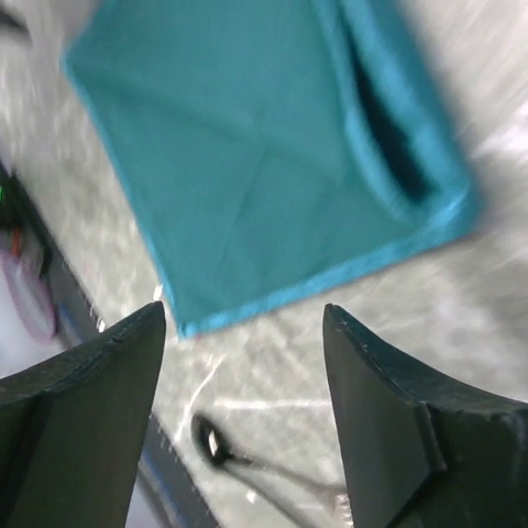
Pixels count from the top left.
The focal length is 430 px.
Query: Compared with the jaws, is the cloth at 276,134 on the left or the right?
Result: For alignment with the cloth at 276,134, the direction of travel is right.
Query: Report fingertip-to-spoon range. I need it in inches. No need to be exact.
Result: The separation between the fingertips and the spoon measures 9 inches.
Query: How far forward along the gripper's pointing direction does the cloth at 276,134 sit relative to the gripper's fingertips? I need it in inches. No need to be exact.
Result: The forward distance from the fingertips along the gripper's axis to the cloth at 276,134 is 5 inches.
